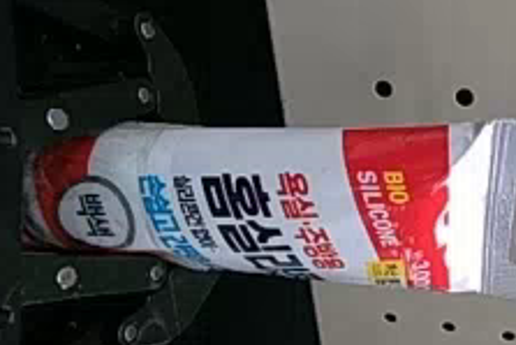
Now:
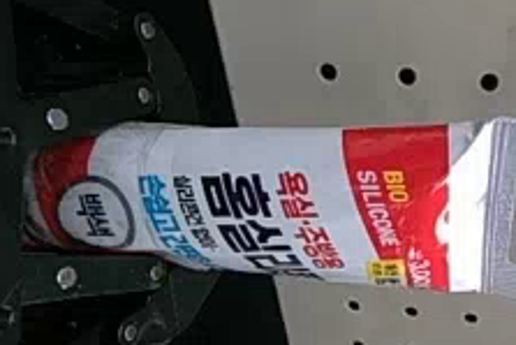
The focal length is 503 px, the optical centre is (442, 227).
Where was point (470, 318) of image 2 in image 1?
[508, 336]
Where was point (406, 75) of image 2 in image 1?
[463, 95]
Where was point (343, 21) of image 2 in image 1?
[403, 40]
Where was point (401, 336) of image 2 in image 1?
out of view
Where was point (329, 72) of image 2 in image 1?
[385, 89]
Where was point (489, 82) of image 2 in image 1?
out of view
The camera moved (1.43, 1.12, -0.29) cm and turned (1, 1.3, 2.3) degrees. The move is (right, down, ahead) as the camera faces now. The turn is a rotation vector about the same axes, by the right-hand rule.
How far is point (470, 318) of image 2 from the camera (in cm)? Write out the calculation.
In image 1: (508, 336)
Lens distortion: small
With the camera's turn undone = (508, 336) rotated by (-1, -1.3, -2.3) degrees = (501, 342)
Disparity in x = 501 − 470 = 31 px
Pixels from centre = 501 − 442 = 59 px
Depth = (focal length × move right − pixels from centre × move ahead) / disparity = (503 × 1.43 − 59 × (-0.29)) / 31 = (719.29 − (-17.11)) / 31 = 736.4 / 31 = 23.8 cm
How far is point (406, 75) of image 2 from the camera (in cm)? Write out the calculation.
In image 1: (463, 95)
Lens distortion: small
With the camera's turn undone = (463, 95) rotated by (-1, -1.3, -2.3) degrees = (446, 104)
Disparity in x = 446 − 406 = 40 px
Pixels from centre = 446 − 442 = 4 px
Depth = (focal length × move right − pixels from centre × move ahead) / disparity = (503 × 1.43 − 4 × (-0.29)) / 40 = (719.29 − (-1.16)) / 40 = 720.45 / 40 = 18.0 cm
